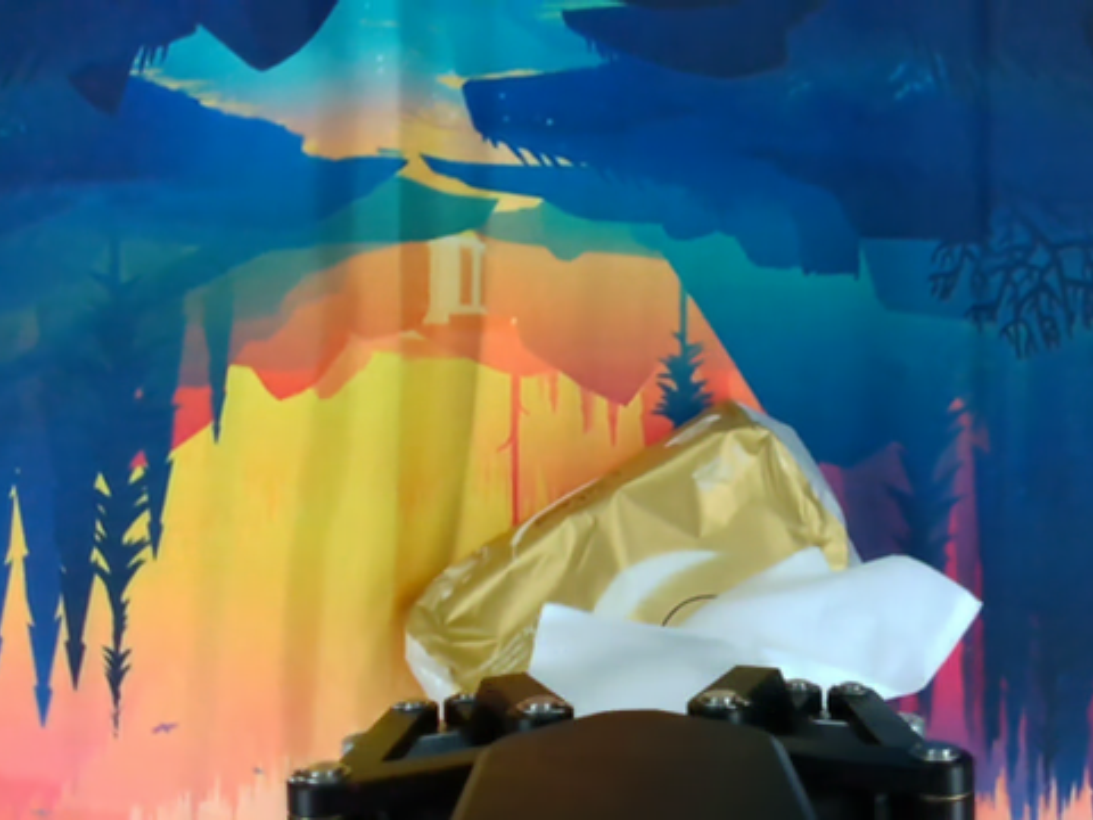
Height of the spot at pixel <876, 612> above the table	8.8 centimeters
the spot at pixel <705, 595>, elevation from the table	5.3 centimeters
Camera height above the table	35.1 centimeters
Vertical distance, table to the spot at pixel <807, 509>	4.6 centimeters
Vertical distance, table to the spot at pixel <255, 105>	0.0 centimeters
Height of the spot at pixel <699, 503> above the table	4.7 centimeters
